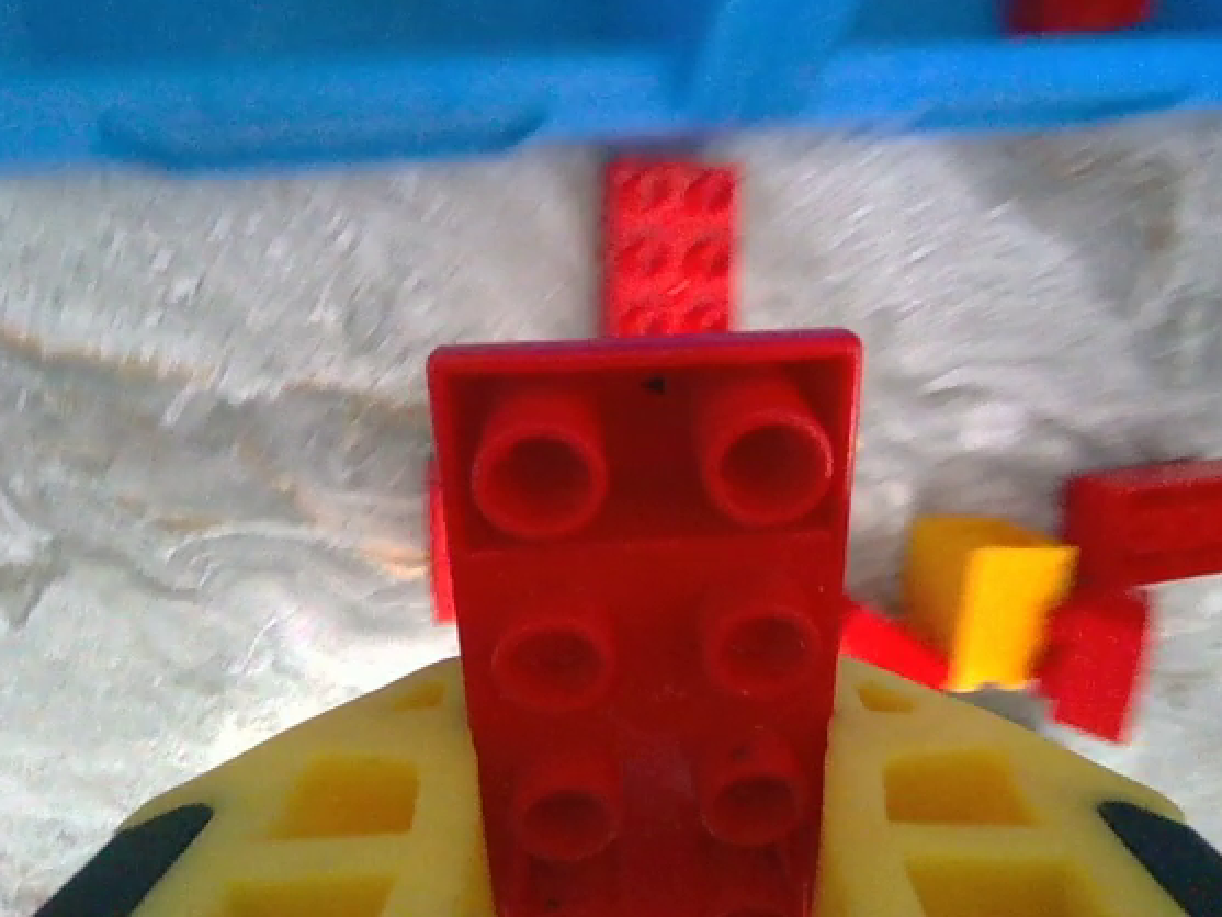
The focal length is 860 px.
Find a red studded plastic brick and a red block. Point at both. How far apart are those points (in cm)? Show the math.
Red studded plastic brick: at (670, 209), depth ~ 20.8 cm
Red block: at (646, 490), depth ~ 6.5 cm
Gap in the image plane ~ 5.2 cm
Depth gap = 20.8 - 6.5 = 14.3 cm
Straight-line distance = sqrt(gap in the image plane**2 + depth gap**2) = sqrt(5.2**2 + 14.3**2) = 15.2 cm
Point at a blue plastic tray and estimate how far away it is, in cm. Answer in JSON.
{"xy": [167, 16], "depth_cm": 18.7}
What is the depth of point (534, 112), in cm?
15.9
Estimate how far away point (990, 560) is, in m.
0.232
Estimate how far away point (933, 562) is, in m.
0.248
